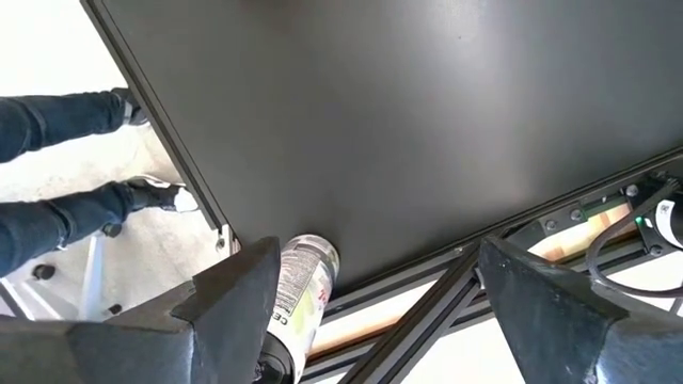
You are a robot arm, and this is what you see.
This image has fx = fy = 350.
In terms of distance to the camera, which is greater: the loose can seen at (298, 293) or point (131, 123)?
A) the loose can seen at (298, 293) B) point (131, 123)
B) point (131, 123)
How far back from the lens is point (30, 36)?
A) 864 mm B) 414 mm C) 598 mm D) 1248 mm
D) 1248 mm
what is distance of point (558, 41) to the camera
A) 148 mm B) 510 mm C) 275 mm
C) 275 mm
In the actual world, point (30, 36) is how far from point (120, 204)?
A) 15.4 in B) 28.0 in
B) 28.0 in
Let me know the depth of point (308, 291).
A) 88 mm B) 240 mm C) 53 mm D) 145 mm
B) 240 mm
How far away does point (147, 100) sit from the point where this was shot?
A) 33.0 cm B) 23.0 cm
A) 33.0 cm
